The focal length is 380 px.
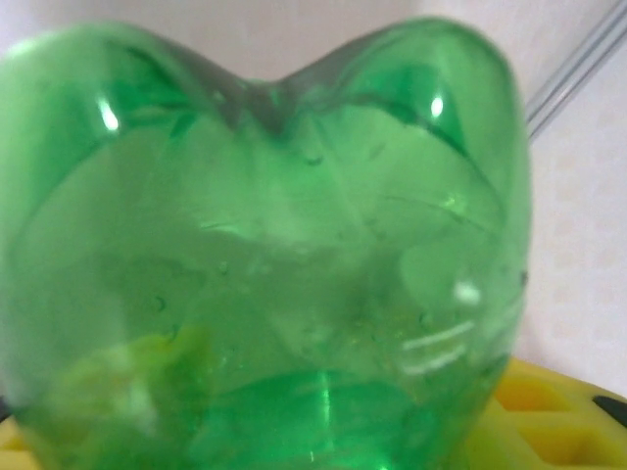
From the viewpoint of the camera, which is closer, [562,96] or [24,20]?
[24,20]

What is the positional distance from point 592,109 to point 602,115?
0.055ft

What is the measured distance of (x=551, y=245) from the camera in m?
0.563

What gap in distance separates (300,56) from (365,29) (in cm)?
7.1

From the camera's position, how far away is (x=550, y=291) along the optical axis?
1.819 ft

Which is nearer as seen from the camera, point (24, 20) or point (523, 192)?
point (24, 20)

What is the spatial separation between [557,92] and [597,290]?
0.295 meters

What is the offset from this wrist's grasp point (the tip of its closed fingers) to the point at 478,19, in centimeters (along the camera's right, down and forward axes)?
(18.3, -26.6, 32.4)

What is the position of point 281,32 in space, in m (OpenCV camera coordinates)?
(-0.026, -0.174, 0.330)

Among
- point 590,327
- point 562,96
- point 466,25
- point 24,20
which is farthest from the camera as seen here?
point 562,96

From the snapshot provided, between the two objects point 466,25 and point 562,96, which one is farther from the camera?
point 562,96

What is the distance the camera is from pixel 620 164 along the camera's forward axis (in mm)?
516

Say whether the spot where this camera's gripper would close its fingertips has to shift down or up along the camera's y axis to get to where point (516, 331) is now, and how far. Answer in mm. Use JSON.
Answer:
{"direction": "down", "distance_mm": 119}

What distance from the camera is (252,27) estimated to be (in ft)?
1.035

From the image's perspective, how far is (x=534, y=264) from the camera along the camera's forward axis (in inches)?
22.64

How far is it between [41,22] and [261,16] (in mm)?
155

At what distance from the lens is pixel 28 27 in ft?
0.829

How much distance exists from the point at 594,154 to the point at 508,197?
125mm

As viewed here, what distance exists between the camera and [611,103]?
1.750 ft

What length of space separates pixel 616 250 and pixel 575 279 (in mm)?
62

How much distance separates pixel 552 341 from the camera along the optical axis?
543mm

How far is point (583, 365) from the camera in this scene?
0.512 meters

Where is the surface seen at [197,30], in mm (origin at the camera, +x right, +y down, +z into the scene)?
(-90, -159, 299)

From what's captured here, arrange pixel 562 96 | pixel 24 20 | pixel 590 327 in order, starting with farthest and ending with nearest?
pixel 562 96 > pixel 590 327 > pixel 24 20

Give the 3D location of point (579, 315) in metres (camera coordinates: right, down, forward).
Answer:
(0.369, 0.114, 0.524)

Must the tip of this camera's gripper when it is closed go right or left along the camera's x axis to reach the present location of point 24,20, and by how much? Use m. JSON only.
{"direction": "left", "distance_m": 0.189}

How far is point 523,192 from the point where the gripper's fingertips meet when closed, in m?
0.592
